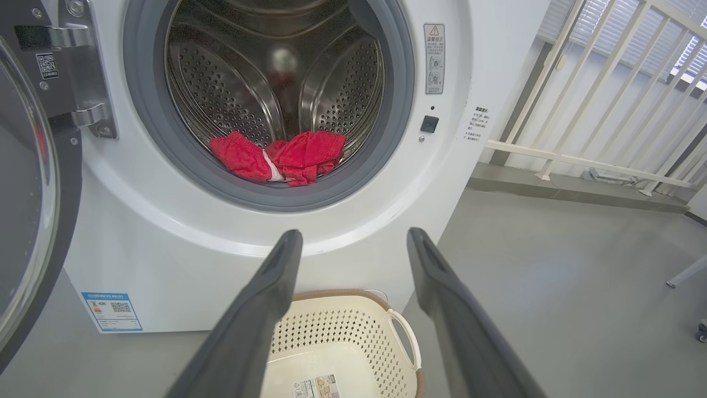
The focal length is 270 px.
**Under 0.3 metres from the camera, the point at <379, 269>?**
no

**Can the camera see the door hinge bracket right now?**
yes

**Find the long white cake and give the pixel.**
I can't see the long white cake here.

**What's the z-distance of the point at <75, 286> from the camera? No need to be exact.**
I'd say 0.40 metres.

**Which of these two is further from the camera: the point at <538, 181>, the clothes?**
I'd go with the point at <538, 181>.

